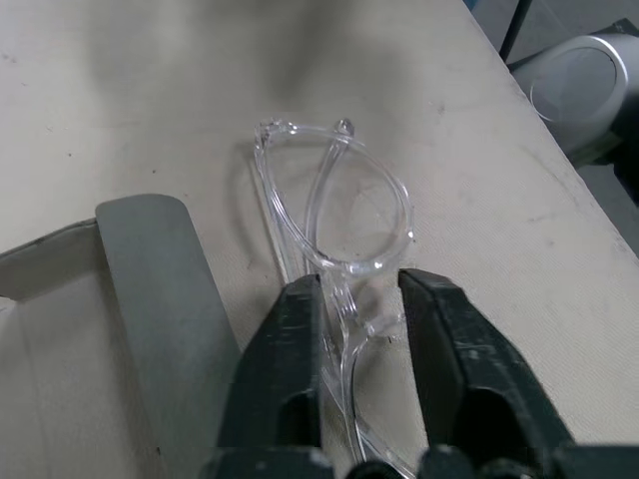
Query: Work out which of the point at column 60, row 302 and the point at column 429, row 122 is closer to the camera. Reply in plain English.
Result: Pretty sure it's the point at column 60, row 302.
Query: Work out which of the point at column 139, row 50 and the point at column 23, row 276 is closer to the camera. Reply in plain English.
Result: Pretty sure it's the point at column 23, row 276.
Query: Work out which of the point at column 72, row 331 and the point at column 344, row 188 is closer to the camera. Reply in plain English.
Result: Pretty sure it's the point at column 72, row 331.
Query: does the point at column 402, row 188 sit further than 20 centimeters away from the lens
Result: No
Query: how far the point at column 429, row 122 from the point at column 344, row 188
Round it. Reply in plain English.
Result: Around 4 centimeters, point to point.
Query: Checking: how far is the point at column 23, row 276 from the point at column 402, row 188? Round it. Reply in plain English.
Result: Best guess: 11 centimeters.
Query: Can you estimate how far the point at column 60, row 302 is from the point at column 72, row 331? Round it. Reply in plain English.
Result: About 1 centimeter, straight-line.
